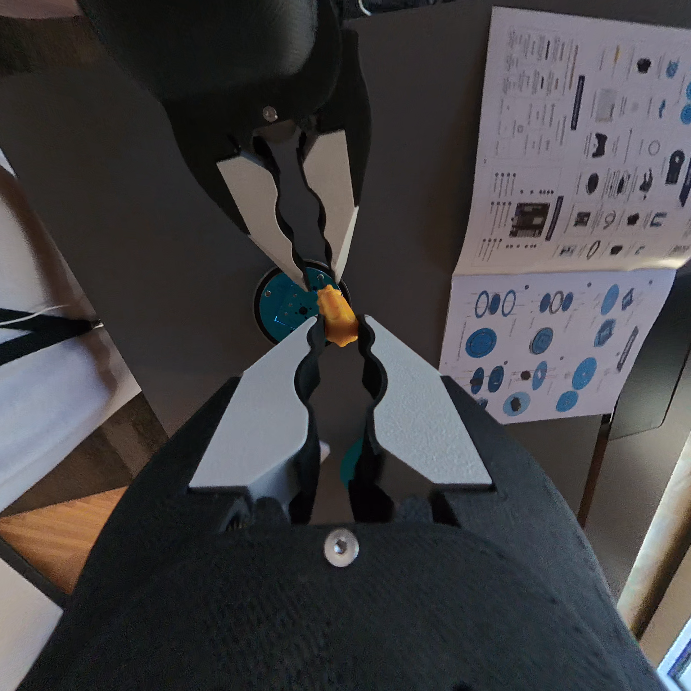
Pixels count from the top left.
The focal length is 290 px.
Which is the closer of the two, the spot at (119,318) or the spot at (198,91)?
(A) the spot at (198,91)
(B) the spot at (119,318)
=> A
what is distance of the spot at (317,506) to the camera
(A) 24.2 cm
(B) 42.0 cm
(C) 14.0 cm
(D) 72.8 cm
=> B
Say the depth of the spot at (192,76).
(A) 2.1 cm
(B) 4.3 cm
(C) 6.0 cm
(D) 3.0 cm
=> C
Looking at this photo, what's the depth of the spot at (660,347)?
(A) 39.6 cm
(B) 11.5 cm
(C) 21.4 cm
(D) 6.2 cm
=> A
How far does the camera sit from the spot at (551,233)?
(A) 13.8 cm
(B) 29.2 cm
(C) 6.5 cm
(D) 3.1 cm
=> B
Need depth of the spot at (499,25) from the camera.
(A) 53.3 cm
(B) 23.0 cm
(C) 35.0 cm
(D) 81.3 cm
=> B
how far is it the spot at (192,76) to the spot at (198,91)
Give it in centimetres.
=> 0.4 cm
